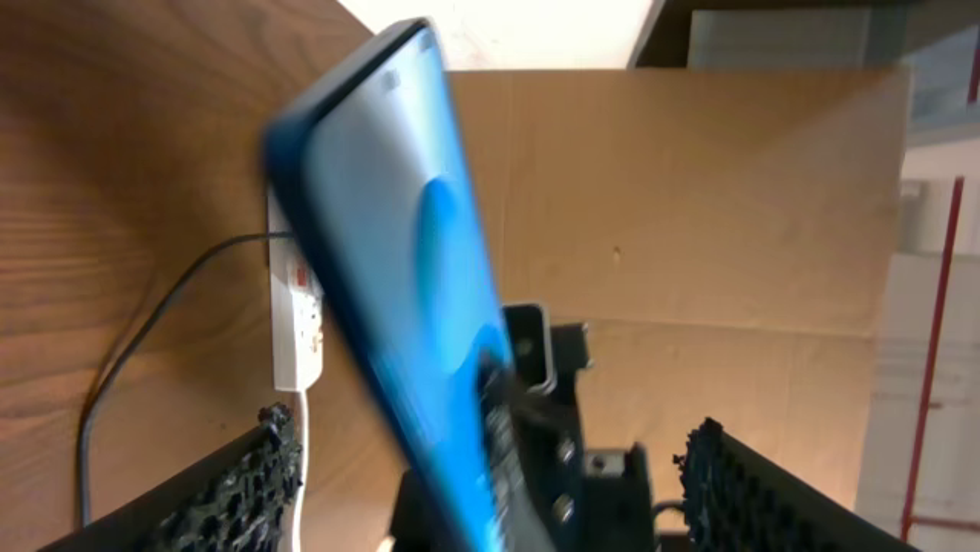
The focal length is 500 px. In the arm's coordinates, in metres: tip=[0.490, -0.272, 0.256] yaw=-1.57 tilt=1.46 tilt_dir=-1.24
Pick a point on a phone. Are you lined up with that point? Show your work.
Phone: pixel (365, 161)
Going straight down, the gripper lands at: (430, 449)
Offset right in the picture ≈ -0.012 m
Offset up in the picture ≈ 0.053 m
Picture right, in the arm's axes = (cos(yaw), sin(yaw)) = (cos(-1.57), sin(-1.57)) = (0.001, -1.000)
Picture up, in the arm's axes = (-sin(yaw), cos(yaw)) = (1.000, 0.001)
Move = offset right × picture right + offset up × picture up = -0.012 × (0.001, -1.000) + 0.053 × (1.000, 0.001) = (0.053, 0.012) m
Target = tip + move = (0.490, -0.272) + (0.053, 0.012) = (0.543, -0.260) m
Distance to move = √(0.053² + 0.012²) = 0.054 m
Lined up (within 0.02 m)? 0.054 ≥ 0.02, so no
